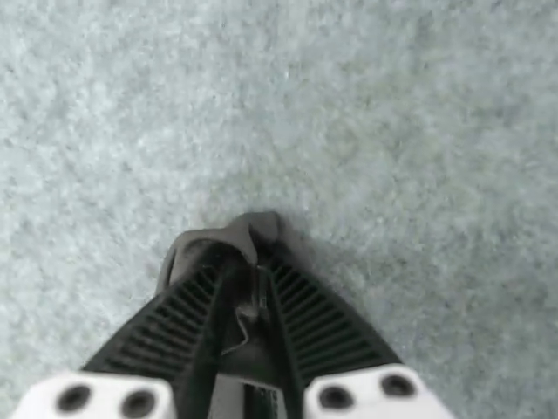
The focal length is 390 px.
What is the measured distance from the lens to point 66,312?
0.460 ft

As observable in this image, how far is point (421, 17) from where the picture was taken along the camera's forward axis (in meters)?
0.107

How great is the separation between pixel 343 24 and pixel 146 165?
7.3cm

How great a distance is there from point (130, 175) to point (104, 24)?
4.8 cm

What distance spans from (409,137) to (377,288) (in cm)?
4.5

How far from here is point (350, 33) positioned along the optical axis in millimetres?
111

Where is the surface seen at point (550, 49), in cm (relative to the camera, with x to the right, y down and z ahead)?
(7.2, -4.0, 10.2)

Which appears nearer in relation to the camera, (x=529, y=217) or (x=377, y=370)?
(x=377, y=370)

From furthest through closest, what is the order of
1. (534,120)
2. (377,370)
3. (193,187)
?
1. (193,187)
2. (534,120)
3. (377,370)

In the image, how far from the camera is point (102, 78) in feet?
0.418

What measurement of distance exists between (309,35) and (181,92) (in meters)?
0.042

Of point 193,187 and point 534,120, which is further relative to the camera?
point 193,187

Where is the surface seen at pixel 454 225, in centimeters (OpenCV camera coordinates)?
(5.1, 0.6, 11.2)

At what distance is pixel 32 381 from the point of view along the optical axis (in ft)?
0.481

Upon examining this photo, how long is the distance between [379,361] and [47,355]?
12.2cm

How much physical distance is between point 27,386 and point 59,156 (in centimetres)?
8.7

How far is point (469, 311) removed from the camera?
114mm

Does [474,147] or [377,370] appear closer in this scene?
[377,370]

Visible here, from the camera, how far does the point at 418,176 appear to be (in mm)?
112

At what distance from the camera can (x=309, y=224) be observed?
0.120 m

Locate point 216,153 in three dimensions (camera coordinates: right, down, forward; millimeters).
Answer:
(-18, -16, 123)

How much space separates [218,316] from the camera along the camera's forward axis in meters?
0.102

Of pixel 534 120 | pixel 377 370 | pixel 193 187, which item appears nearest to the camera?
pixel 377 370
